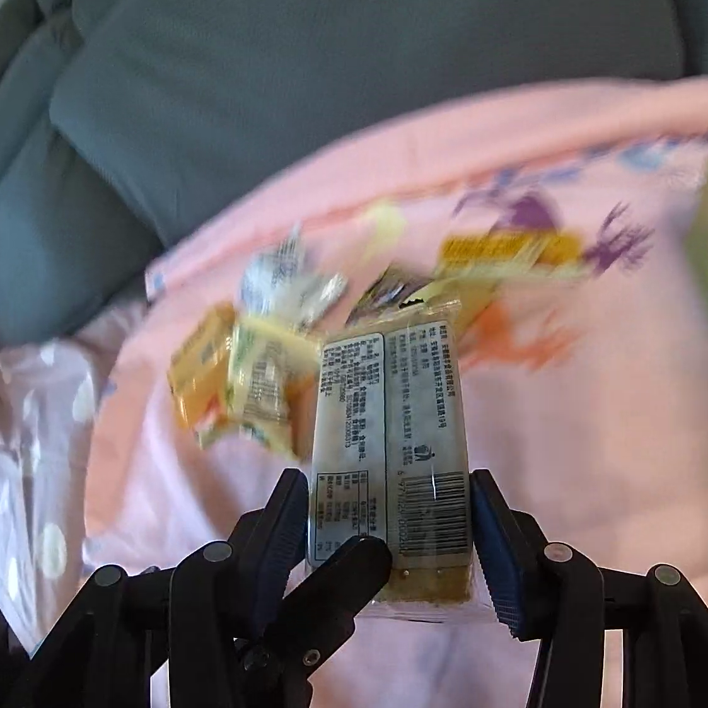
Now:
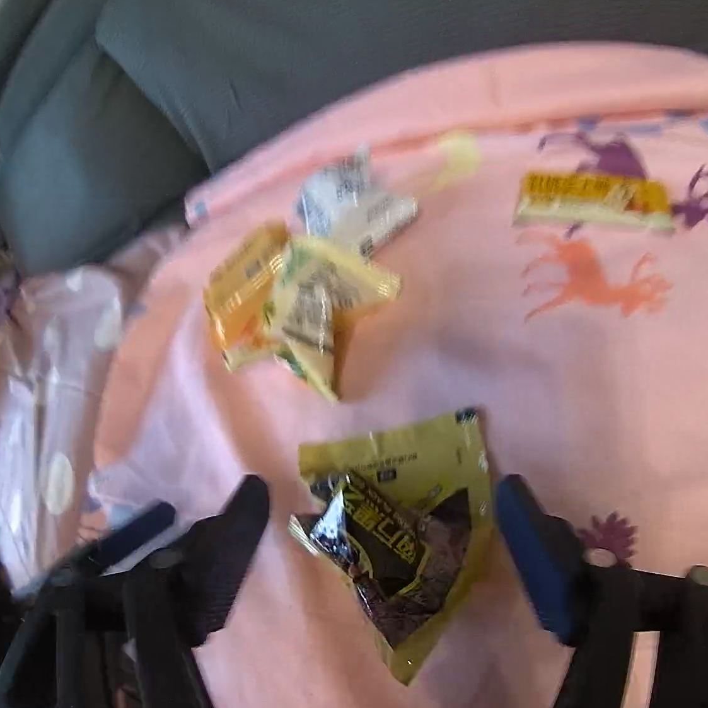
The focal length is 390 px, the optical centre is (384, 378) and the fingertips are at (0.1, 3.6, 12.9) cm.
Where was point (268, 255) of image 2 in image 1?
[219, 338]
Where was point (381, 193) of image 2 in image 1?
[313, 274]
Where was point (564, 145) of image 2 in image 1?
[478, 207]
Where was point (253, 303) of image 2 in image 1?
[211, 383]
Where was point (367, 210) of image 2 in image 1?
[300, 294]
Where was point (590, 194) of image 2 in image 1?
[502, 253]
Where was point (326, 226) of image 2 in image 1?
[266, 308]
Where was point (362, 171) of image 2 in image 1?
[296, 252]
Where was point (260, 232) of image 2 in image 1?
[211, 316]
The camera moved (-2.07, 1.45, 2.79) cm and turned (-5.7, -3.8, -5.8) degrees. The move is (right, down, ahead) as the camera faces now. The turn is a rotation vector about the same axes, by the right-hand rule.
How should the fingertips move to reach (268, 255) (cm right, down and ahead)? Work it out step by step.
Same point in image 1: (219, 338)
Lens distortion: too large to triangulate
Estimated depth ≈ 23.8 cm
Right of the camera ≈ -7.6 cm
Down from the camera ≈ -8.1 cm
From the fingertips = (right, down, depth) − fingertips = (-7.6, -8.1, 23.8) − (0.1, 3.6, 12.9) = (-7.7, -11.7, 10.9) cm
Would closing now pinch that exact spot? no
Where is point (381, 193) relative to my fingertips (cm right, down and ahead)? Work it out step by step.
Same point in image 1: (313, 274)
Lens distortion: too large to triangulate
Estimated depth ≈ 21.3 cm
Right of the camera ≈ -0.2 cm
Down from the camera ≈ -11.0 cm
From the fingertips = (right, down, depth) − fingertips = (-0.2, -11.0, 21.3) − (0.1, 3.6, 12.9) = (-0.3, -14.6, 8.4) cm
Would closing now pinch that exact spot? no
